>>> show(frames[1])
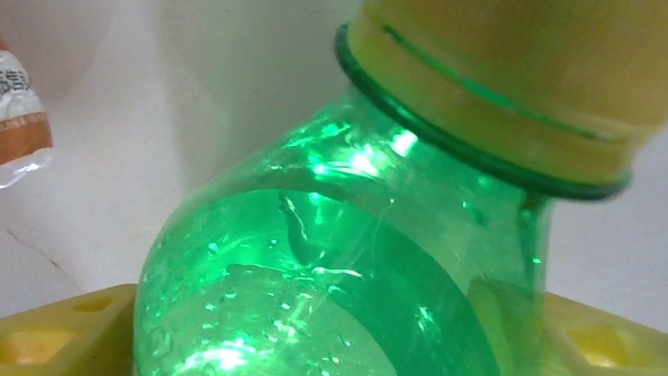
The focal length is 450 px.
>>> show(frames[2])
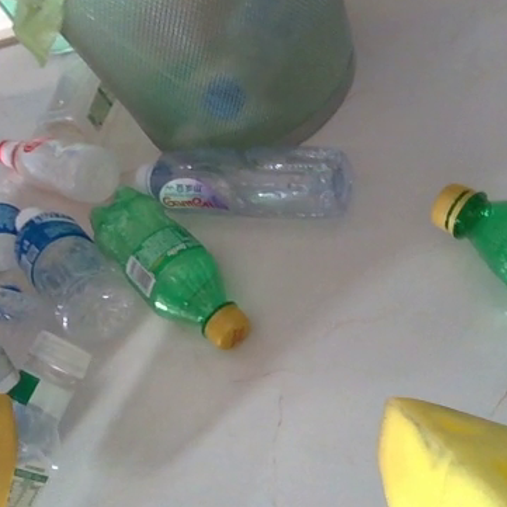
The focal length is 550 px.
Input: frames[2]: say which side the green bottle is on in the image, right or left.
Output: Left.
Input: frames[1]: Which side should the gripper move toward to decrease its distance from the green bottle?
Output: Right.
